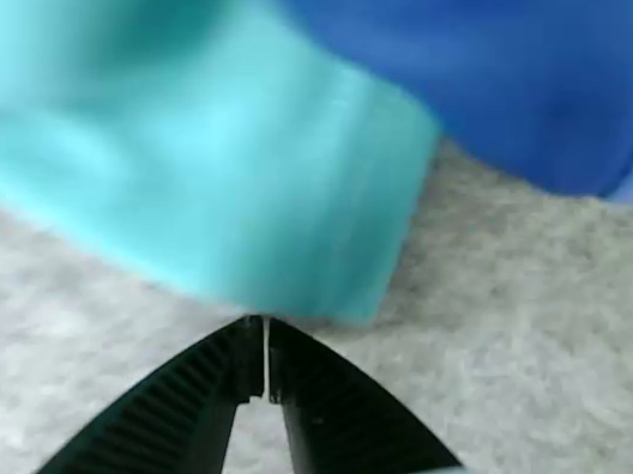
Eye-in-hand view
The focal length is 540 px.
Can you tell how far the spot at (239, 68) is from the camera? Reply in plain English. Depth: 84 millimeters.
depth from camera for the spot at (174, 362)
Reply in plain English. About 106 millimeters.
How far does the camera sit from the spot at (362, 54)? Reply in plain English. Roughly 79 millimeters.
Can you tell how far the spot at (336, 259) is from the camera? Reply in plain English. It's 108 millimeters away.
